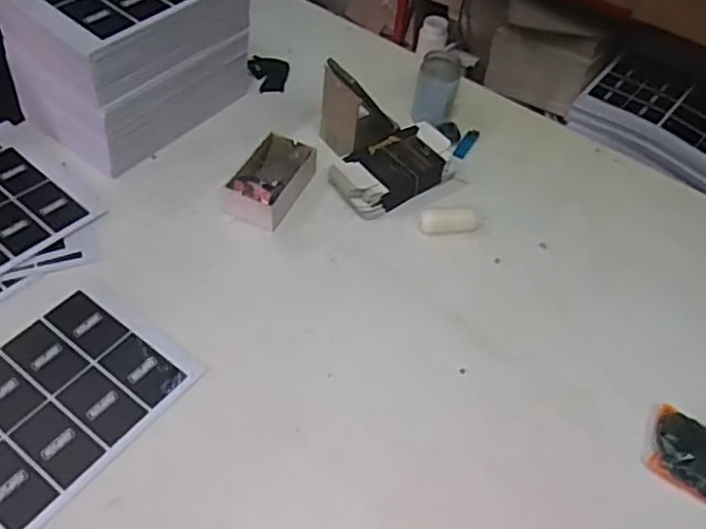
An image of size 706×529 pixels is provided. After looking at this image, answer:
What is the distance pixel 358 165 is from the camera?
3.596ft

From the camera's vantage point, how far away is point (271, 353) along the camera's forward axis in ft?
3.037

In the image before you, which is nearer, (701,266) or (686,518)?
(686,518)

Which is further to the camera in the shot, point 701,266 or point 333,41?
point 333,41

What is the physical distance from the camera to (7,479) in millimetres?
771

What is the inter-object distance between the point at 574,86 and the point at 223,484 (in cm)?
181.0

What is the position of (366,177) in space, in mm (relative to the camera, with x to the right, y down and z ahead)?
(22, -148, 1086)

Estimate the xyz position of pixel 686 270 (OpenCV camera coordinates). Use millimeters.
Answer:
(576, 10, 1106)

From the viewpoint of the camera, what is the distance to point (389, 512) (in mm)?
778

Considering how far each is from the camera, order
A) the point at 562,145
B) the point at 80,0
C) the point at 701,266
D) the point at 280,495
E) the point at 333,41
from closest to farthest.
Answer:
the point at 280,495
the point at 80,0
the point at 701,266
the point at 562,145
the point at 333,41

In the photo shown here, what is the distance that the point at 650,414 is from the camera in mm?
876

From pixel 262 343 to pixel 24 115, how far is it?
657 millimetres

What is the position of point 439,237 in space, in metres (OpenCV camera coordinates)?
(0.146, -0.046, 1.087)

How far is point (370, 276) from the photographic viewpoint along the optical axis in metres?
1.039

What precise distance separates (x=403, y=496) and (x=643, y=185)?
80.1cm

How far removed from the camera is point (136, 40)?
3.234ft

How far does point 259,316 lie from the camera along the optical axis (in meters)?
0.960

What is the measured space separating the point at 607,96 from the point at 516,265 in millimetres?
1180

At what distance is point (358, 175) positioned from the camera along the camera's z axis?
3.568 feet

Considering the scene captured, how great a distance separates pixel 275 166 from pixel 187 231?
0.635ft

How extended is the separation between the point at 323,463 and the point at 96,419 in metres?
0.299

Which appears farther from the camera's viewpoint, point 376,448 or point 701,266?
point 701,266

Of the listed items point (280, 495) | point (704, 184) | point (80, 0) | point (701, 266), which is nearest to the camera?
point (280, 495)
